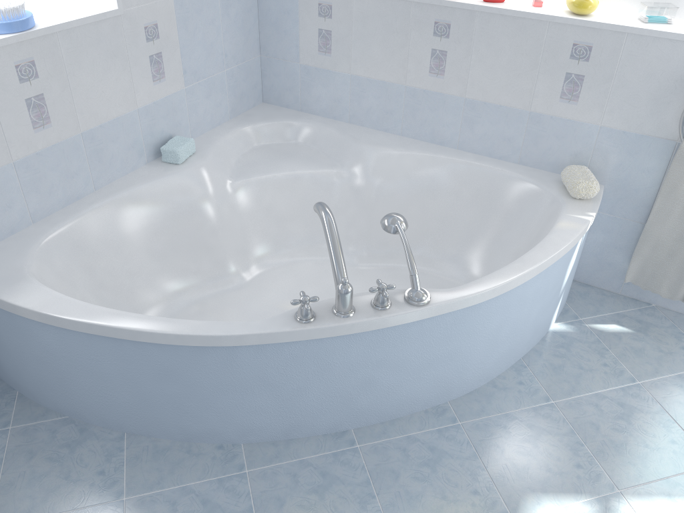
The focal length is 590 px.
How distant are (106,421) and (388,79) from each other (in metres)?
1.65

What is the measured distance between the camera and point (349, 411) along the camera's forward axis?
69.5 inches

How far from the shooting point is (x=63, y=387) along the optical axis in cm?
174

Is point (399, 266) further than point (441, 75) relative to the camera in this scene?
Yes

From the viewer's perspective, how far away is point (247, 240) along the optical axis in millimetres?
2401

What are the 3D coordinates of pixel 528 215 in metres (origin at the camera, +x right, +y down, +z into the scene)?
(0.71, -0.16, 2.24)

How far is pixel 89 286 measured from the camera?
6.42ft

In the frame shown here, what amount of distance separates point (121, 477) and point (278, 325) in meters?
0.65

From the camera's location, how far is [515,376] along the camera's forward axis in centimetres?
202

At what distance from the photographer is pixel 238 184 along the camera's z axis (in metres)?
2.35

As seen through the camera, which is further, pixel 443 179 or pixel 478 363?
pixel 443 179

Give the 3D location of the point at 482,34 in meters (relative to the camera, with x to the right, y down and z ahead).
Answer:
(0.51, -0.81, 2.15)

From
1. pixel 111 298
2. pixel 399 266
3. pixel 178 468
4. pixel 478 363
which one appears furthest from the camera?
pixel 399 266

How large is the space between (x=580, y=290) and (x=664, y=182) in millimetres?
564

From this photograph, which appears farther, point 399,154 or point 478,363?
point 399,154

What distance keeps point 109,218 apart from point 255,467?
98 cm

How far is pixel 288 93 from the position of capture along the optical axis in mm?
2705

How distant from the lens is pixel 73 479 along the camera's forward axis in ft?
5.42

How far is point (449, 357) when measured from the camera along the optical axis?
5.86ft

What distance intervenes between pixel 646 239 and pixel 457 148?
789mm

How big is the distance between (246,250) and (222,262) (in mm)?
121

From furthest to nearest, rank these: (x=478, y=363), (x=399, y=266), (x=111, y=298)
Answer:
1. (x=399, y=266)
2. (x=111, y=298)
3. (x=478, y=363)

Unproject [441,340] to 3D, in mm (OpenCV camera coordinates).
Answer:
(289, 246, 1726)
